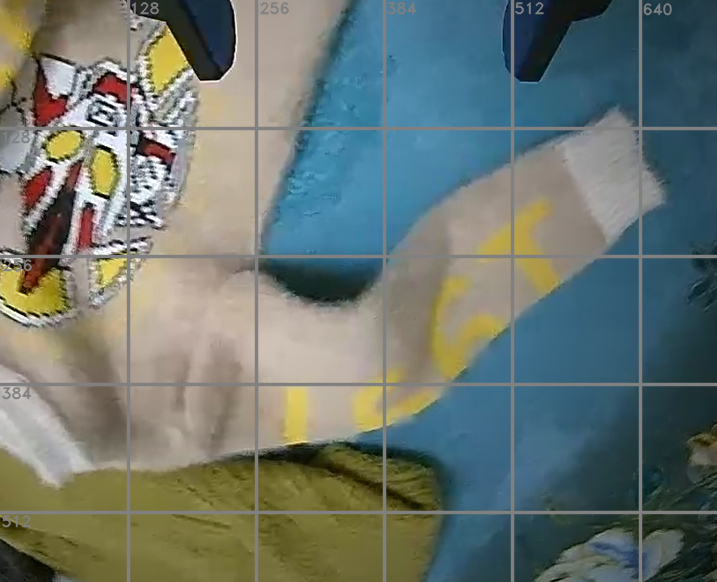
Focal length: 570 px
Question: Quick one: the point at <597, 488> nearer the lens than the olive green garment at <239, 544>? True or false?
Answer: false

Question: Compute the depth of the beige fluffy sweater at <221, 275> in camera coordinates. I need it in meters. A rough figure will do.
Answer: 0.35 metres

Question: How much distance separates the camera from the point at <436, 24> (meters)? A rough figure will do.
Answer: 0.31 metres

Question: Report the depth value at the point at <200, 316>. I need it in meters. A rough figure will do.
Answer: 0.35 metres

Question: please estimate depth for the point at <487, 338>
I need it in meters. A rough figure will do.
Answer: 0.37 metres

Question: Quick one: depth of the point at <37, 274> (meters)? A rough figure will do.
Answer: 0.33 metres

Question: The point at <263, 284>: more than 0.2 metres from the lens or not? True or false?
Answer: true

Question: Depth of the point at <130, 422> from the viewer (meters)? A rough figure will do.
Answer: 0.34 metres

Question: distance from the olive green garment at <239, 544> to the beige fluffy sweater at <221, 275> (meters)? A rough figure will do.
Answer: 0.19 metres

